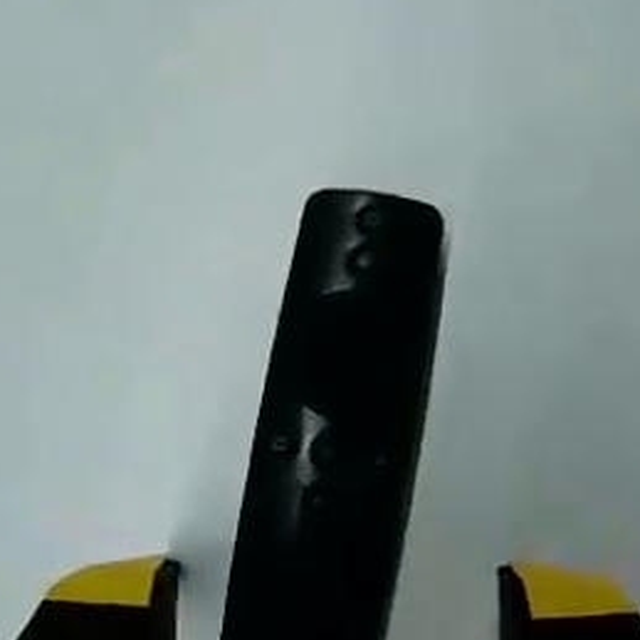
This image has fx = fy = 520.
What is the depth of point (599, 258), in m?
0.14
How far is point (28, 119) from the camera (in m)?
0.16
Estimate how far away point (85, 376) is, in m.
0.13
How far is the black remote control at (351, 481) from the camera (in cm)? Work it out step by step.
Physical size ~ 3.8 cm
Opposite edges: (251, 463), (411, 493)
Apparent size = sqrt((411 - 251)**2 + (493 - 463)**2) = 163 px
Depth = focal length * physical size / apparent size = 520 * 3.8 / 163 = 12.1 cm
